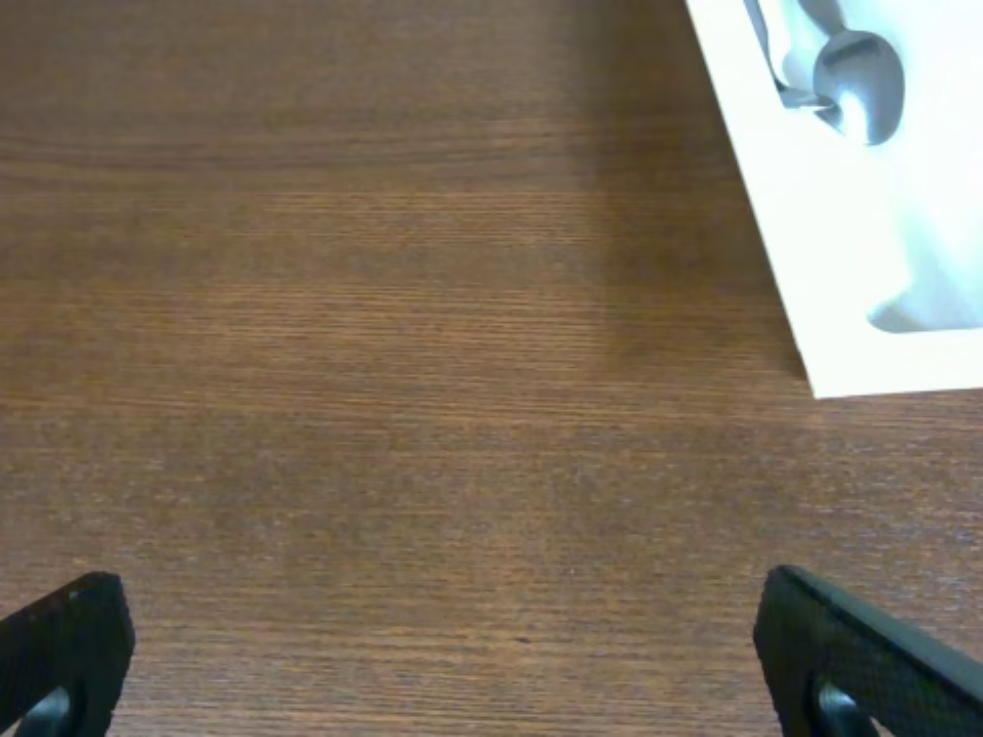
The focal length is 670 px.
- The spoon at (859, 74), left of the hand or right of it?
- right
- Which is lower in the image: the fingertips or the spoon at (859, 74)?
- the fingertips
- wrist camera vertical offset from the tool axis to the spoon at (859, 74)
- 6.3 centimetres up
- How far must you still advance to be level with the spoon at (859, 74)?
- 20.6 centimetres
